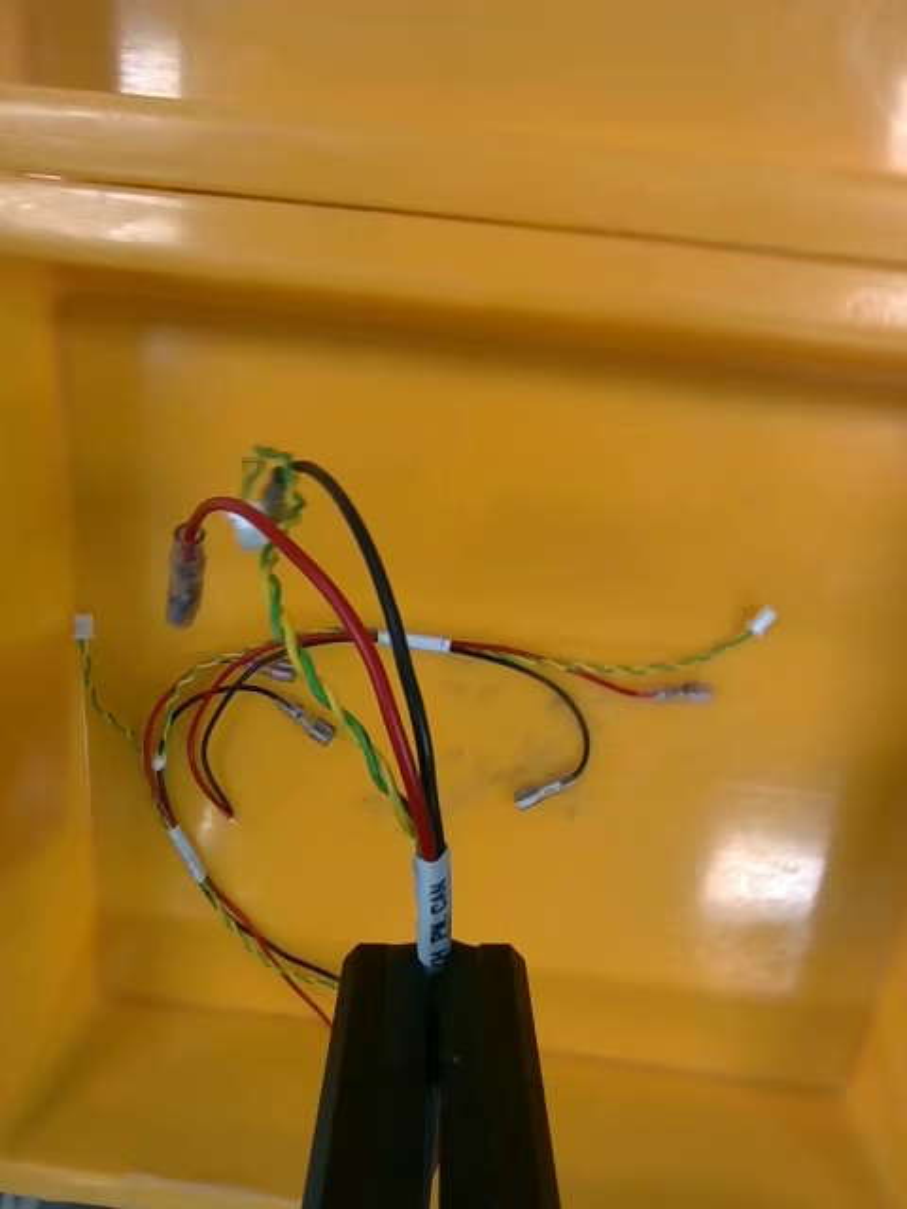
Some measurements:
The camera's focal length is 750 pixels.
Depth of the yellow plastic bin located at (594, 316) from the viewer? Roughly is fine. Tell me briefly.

Somewhere near 15 cm.

